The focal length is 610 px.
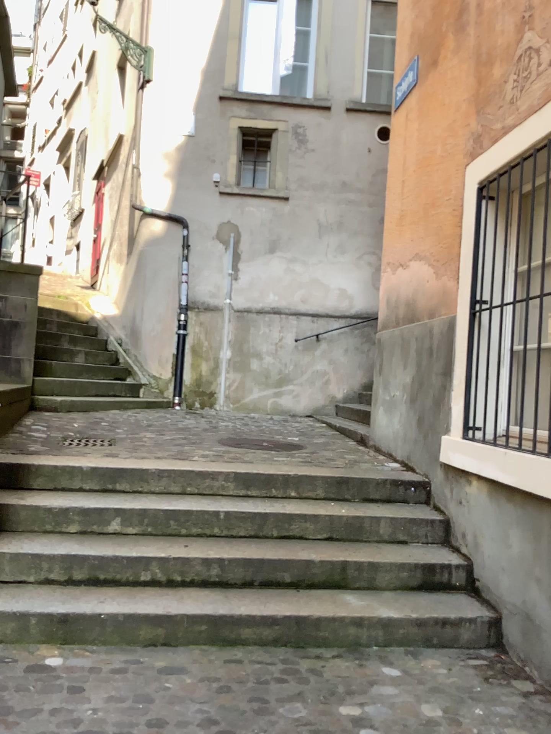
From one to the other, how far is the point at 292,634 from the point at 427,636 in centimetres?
63

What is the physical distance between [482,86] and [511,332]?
4.65ft

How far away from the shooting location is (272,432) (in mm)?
4770

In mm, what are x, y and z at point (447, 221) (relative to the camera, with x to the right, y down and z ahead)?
(1052, -887, 3740)

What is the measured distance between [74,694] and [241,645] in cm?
70

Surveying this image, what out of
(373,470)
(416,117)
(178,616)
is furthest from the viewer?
(416,117)

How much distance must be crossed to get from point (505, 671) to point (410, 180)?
332cm

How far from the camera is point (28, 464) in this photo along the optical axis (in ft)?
11.6

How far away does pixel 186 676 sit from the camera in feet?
7.70

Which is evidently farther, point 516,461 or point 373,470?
point 373,470

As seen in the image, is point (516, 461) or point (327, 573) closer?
point (516, 461)

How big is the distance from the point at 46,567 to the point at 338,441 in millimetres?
2365

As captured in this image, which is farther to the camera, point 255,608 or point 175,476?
point 175,476

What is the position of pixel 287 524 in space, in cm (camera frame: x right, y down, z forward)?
(6, 88, 335)

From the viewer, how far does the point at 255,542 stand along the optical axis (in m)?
3.22

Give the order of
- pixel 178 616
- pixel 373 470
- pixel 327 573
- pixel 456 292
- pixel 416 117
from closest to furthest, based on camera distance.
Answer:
pixel 178 616 < pixel 327 573 < pixel 456 292 < pixel 373 470 < pixel 416 117

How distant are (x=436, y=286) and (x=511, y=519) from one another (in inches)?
64.1

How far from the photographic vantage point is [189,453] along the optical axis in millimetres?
4047

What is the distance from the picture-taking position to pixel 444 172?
12.6ft

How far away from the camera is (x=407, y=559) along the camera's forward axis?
10.3ft

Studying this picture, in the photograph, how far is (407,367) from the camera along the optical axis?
427cm

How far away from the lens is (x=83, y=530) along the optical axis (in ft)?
10.3

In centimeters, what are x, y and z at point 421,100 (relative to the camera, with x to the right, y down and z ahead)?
(104, -190, 436)
